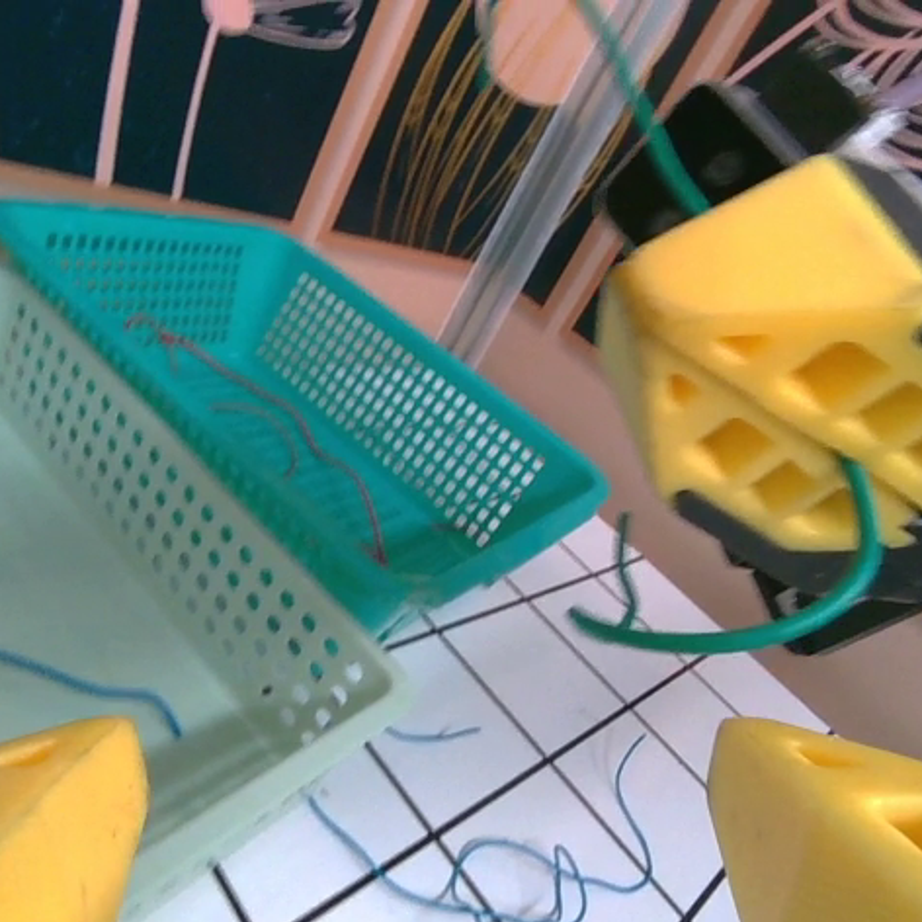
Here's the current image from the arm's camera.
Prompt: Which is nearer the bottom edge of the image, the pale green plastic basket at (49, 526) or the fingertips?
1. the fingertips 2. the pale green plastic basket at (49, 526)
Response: 1

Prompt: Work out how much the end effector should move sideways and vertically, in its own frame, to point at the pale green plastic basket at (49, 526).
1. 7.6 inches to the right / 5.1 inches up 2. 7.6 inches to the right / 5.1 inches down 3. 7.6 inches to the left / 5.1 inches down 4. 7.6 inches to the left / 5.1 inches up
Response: 3

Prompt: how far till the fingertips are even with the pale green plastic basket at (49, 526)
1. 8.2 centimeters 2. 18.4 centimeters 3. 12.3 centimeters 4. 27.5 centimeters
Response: 4

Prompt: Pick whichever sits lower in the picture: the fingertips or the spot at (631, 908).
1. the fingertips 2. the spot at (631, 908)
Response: 2

